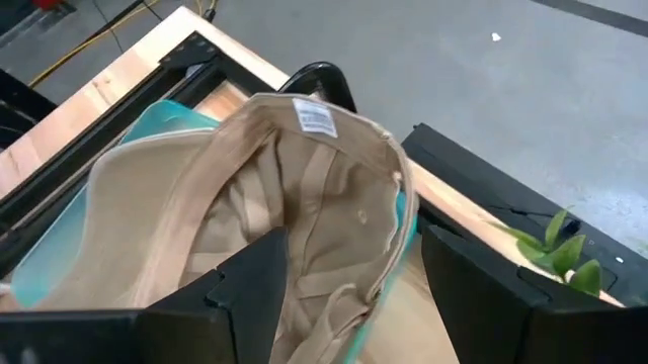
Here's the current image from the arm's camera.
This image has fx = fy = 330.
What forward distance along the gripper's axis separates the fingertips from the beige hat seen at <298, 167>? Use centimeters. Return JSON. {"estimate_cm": 12}
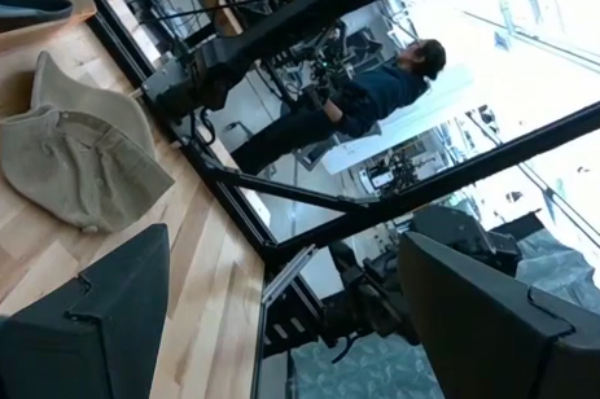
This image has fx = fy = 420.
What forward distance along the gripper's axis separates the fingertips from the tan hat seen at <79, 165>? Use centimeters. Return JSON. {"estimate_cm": 35}
